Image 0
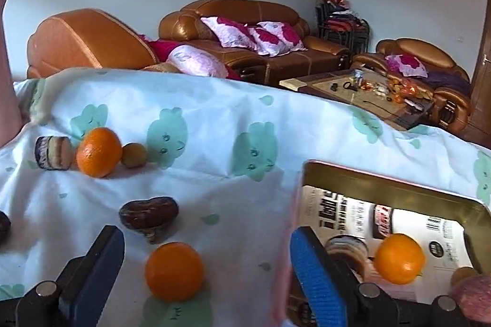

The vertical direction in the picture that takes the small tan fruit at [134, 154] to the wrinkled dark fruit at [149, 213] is down.
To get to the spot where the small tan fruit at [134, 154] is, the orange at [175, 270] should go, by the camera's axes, 52 millimeters to the left, 65 millimeters up and 121 millimeters forward.
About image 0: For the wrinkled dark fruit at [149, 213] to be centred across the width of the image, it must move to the right.
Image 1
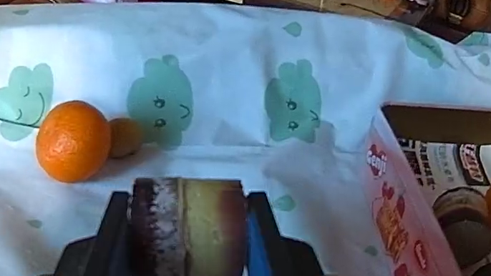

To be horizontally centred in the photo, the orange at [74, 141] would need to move right.
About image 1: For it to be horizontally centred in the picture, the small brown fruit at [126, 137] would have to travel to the right.
